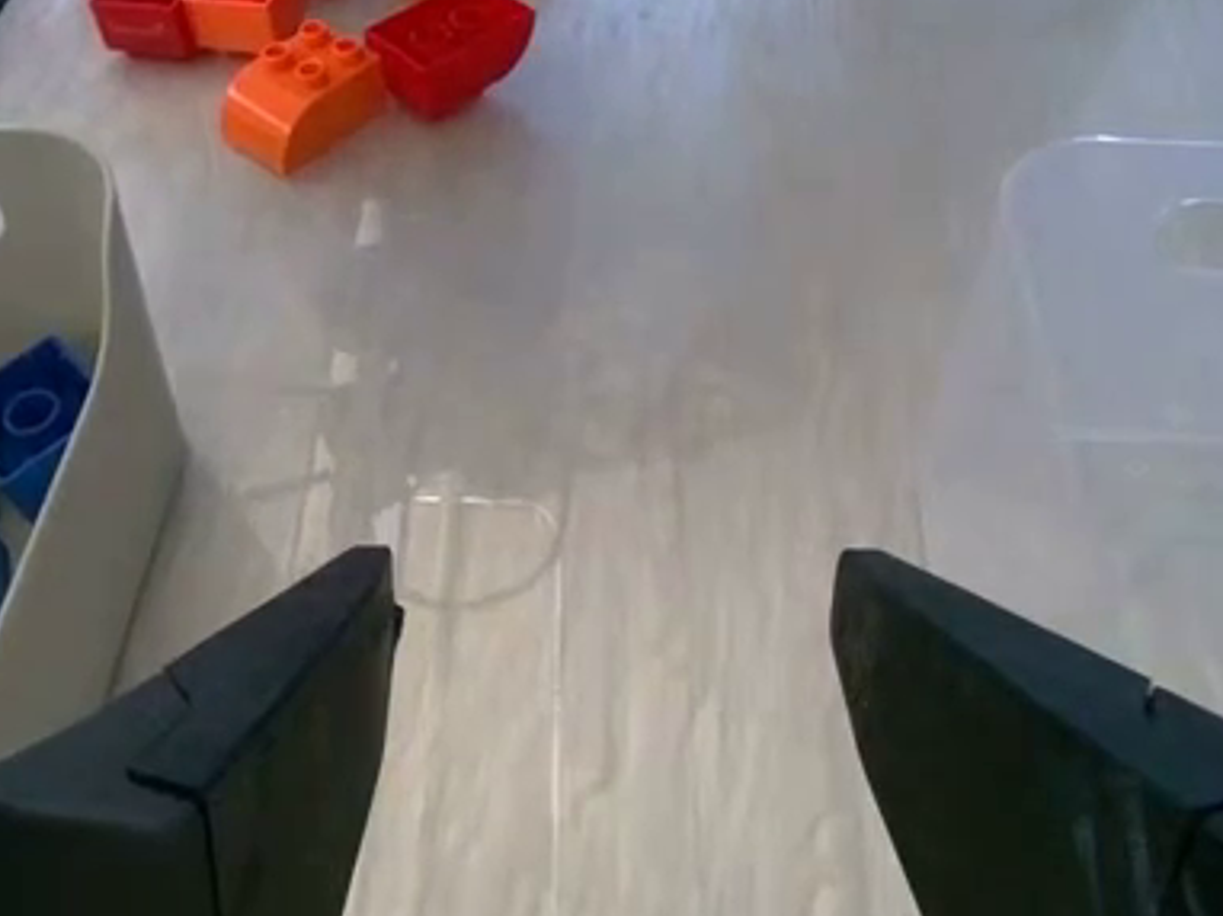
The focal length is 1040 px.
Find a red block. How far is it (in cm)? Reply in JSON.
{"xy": [453, 43], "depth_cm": 33.6}
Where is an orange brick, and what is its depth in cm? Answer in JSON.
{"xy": [302, 100], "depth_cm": 32.1}
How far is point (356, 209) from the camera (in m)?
0.32
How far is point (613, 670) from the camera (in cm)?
22.8
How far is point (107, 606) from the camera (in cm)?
22.2
